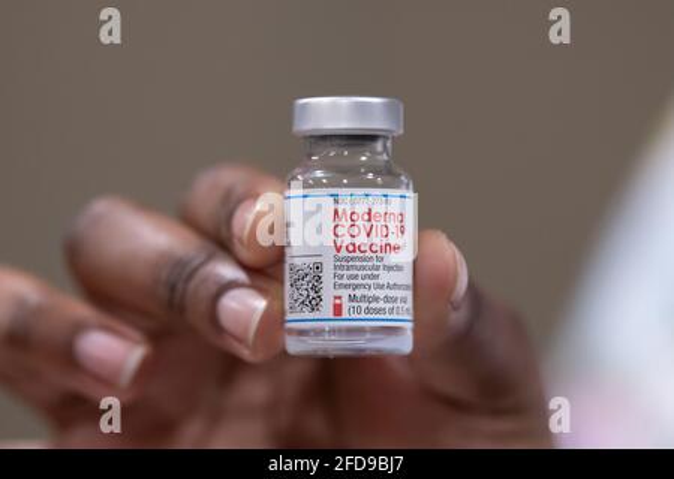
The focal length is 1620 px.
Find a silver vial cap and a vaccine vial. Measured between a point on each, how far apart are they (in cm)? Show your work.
Silver vial cap: pixel (348, 116), depth ~ 30.5 cm
Vaccine vial: pixel (348, 231), depth ~ 29.9 cm
Offset across the image ~ 2.2 cm
Depth offset = 30.5 - 29.9 = 0.6 cm
Straight-line distance = sqrt(offset across the image**2 + depth offset**2) = sqrt(2.2**2 + 0.6**2) = 2.3 cm
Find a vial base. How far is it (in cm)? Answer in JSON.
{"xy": [349, 342], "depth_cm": 30.5}
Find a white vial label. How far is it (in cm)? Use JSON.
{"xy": [349, 256], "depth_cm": 29.9}
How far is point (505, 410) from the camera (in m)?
0.360
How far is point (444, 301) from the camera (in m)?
0.321
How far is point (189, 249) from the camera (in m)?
0.338
